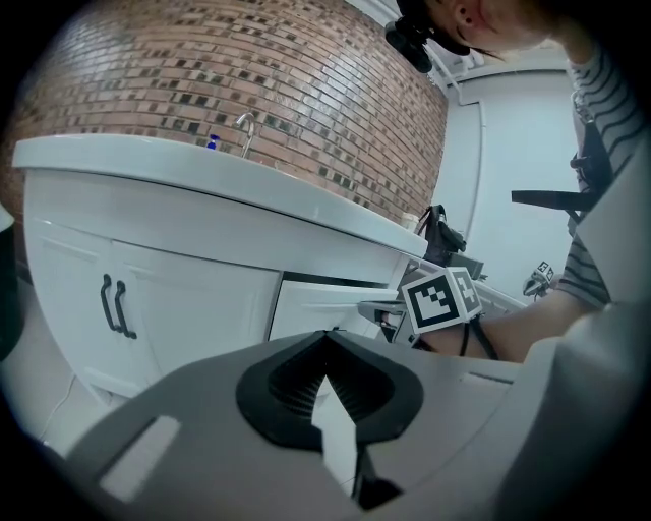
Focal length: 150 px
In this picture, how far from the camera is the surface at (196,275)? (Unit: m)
0.193 m

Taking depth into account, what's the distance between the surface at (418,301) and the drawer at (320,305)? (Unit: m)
0.165 m

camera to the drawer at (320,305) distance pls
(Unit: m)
0.274 m

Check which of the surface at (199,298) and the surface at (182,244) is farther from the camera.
the surface at (199,298)

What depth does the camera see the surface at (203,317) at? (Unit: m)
0.216 m

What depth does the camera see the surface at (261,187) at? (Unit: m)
0.167 m

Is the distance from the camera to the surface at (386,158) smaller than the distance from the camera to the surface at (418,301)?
no

